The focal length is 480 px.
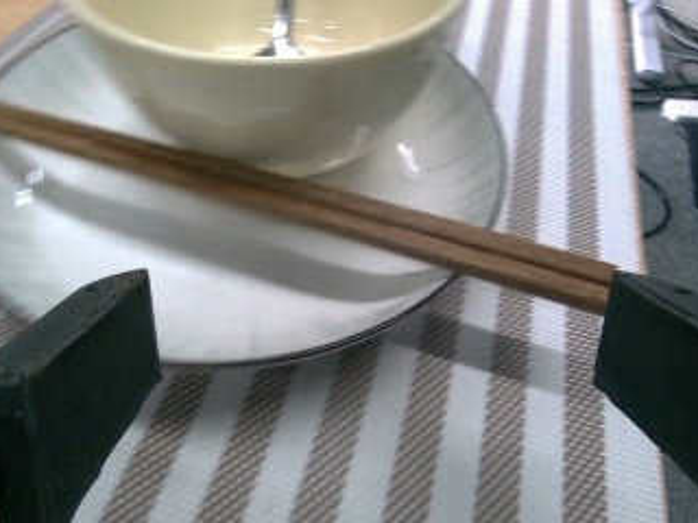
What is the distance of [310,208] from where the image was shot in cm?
13.3

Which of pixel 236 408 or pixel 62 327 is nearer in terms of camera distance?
pixel 62 327

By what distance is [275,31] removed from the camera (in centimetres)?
17.3

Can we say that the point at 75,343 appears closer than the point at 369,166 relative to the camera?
Yes

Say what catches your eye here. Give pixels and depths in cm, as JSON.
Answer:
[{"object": "plate", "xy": [35, 232], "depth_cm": 14.7}, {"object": "bowl", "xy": [254, 75], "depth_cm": 10.8}]

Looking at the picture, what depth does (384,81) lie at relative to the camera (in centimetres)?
12.4

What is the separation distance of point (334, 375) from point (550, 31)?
0.23 metres

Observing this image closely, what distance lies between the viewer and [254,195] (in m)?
0.14

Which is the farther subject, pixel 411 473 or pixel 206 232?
pixel 206 232

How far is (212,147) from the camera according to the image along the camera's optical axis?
137 mm

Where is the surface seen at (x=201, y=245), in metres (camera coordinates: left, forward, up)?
(0.050, 0.159, 0.006)

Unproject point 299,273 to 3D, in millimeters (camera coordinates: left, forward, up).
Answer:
(16, 155, -4)

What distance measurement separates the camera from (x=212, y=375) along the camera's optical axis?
14.0cm

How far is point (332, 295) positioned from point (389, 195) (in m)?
0.05

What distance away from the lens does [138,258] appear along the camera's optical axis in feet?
0.50

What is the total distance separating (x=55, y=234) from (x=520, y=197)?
0.17m

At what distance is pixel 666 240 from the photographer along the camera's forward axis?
987 mm

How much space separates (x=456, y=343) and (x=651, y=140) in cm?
127.3
